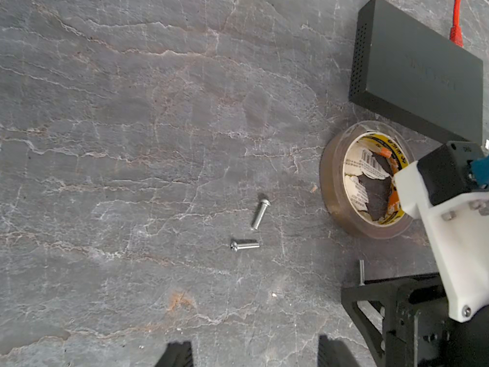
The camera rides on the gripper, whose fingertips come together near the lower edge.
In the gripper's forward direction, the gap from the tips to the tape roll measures 17 cm.
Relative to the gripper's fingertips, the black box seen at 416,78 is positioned 17 cm to the right, 2 cm up and 27 cm forward.
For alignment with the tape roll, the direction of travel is right.
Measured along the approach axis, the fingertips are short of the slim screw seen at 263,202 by 16 cm.
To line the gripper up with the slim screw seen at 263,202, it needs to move 1 cm to the right.
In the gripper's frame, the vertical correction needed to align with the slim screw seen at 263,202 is 5 cm down.
